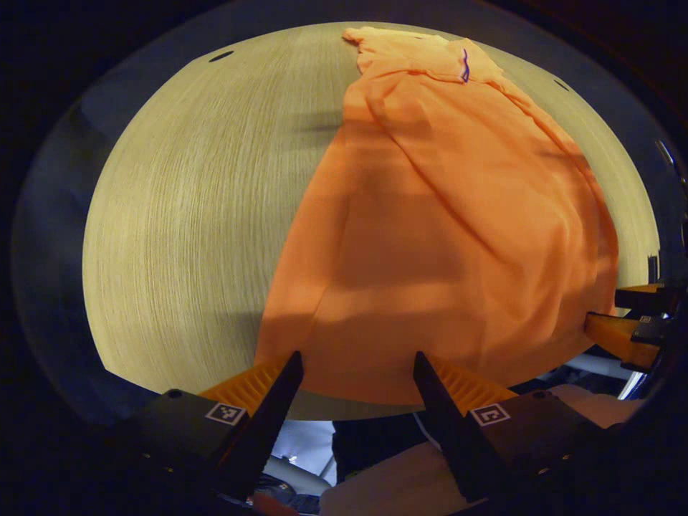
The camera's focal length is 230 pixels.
From the camera, how far is the orange shirt @ (428, 236)? Measure in cm. Roughly is fine.
Answer:
15
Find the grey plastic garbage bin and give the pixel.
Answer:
not in this picture
At which pixel can you see the light wood table, and how far away, in cm?
Answer:
(185, 215), 17 centimeters
